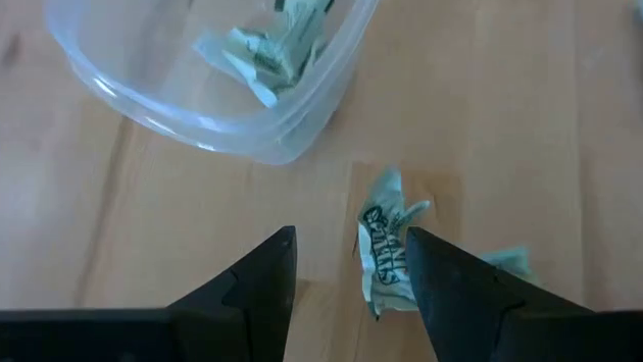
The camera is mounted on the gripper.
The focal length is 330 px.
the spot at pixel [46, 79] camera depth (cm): 15.3
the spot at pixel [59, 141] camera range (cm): 14.5
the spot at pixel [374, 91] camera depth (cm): 14.0
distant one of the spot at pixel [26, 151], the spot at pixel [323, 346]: spot at pixel [26, 151]
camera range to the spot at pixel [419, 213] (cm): 12.5
